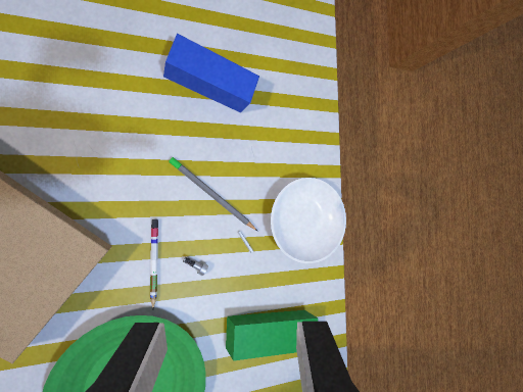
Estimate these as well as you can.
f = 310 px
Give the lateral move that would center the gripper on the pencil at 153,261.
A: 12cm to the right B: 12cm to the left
B
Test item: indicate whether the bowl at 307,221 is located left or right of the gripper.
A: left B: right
B
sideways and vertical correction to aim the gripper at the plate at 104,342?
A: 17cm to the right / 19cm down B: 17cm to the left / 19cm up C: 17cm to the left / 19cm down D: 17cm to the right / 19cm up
C
